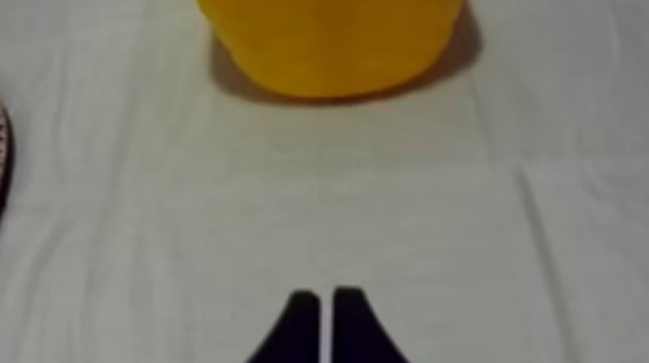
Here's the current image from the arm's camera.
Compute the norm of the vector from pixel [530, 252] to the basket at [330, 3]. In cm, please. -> 16.4 cm.
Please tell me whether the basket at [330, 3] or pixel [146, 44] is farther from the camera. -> Pixel [146, 44].
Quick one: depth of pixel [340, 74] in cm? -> 35.5 cm.
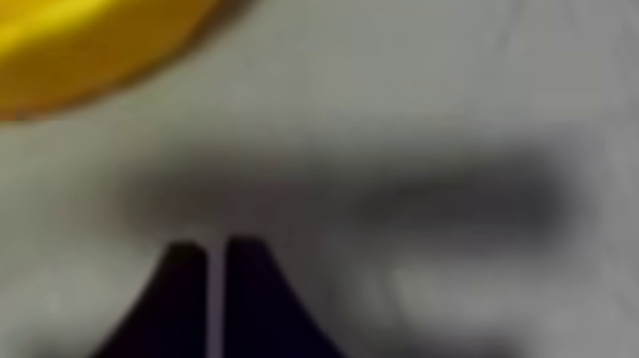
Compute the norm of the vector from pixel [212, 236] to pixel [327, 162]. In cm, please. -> 4.8 cm.
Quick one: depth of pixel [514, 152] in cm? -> 30.3 cm.
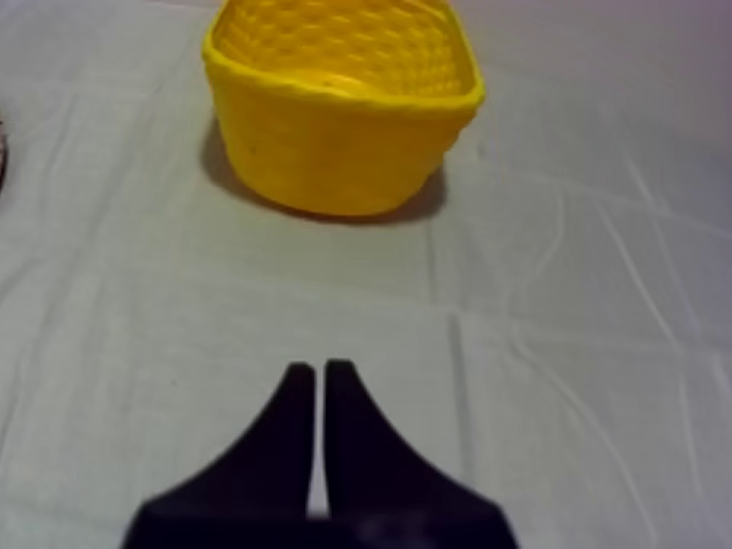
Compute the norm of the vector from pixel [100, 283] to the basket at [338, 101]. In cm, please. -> 17.1 cm.
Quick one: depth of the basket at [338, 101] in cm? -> 29.9 cm.
